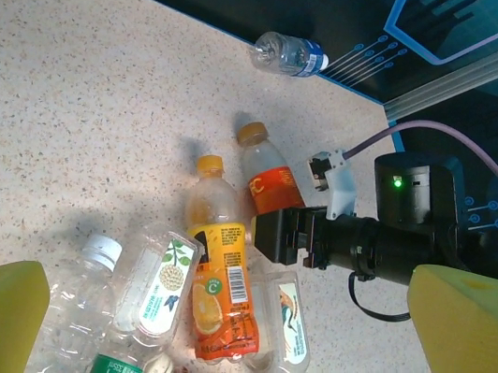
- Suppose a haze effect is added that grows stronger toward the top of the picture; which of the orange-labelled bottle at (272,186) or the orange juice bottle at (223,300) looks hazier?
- The orange-labelled bottle.
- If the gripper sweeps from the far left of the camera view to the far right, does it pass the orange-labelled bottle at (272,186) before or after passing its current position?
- After.
